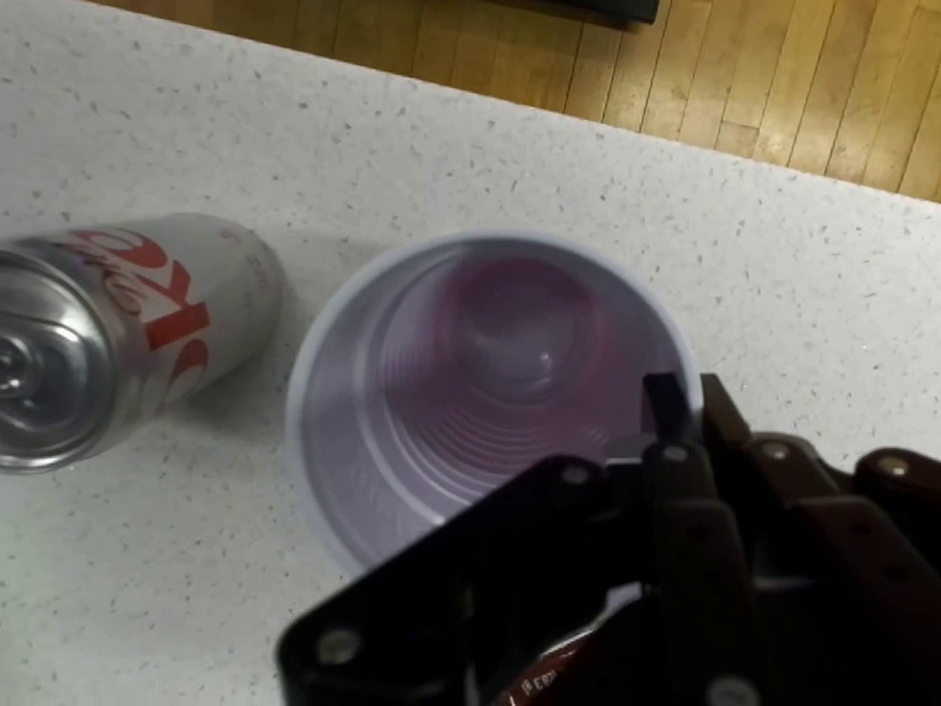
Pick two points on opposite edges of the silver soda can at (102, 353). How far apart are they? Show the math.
True span ~ 5.6 cm
Edges: (82, 228), (116, 441)
Apparent span = sqrt((116 - 82)**2 + (441 - 228)**2) = 216 px
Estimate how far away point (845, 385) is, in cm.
27.5
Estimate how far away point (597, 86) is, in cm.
108.0
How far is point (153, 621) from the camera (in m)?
0.303
